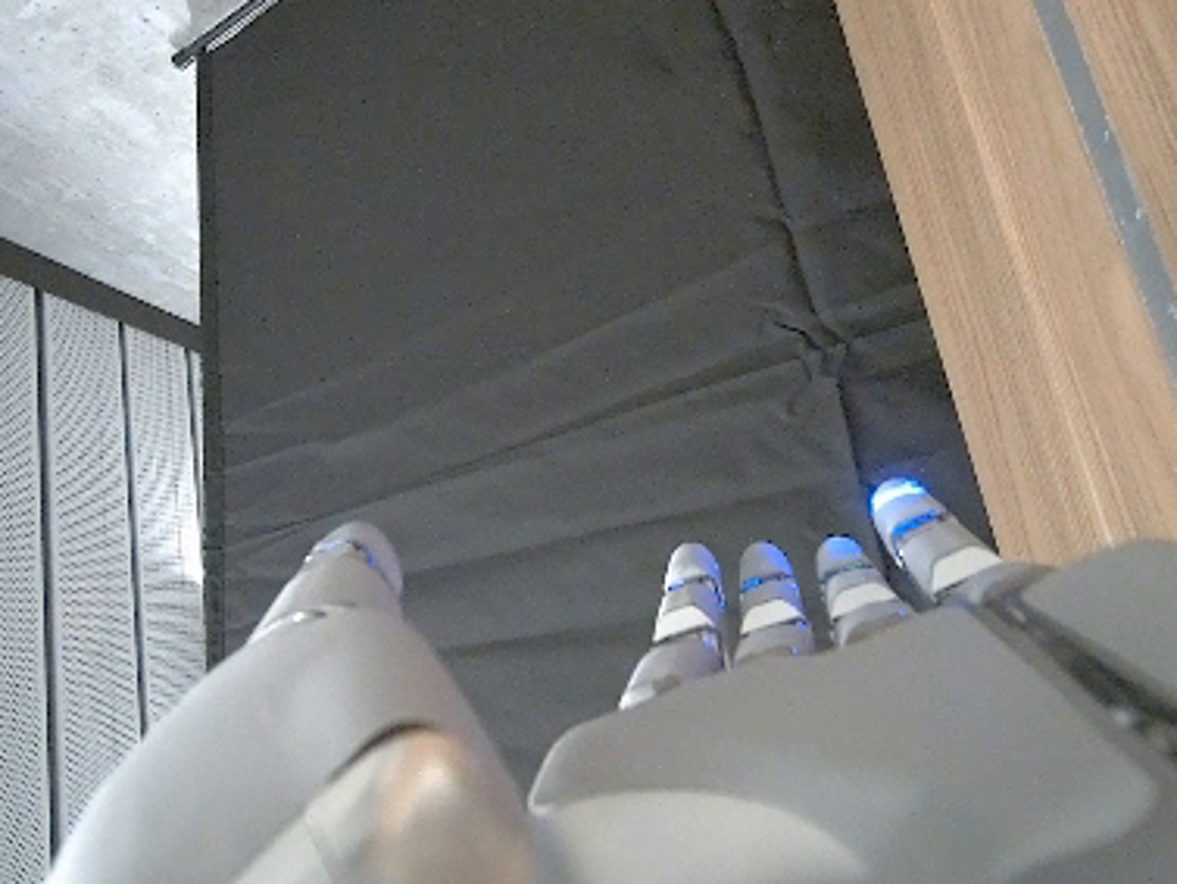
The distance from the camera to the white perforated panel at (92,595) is 148.9 centimetres.
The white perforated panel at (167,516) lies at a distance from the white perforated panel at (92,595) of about 26.2 centimetres.
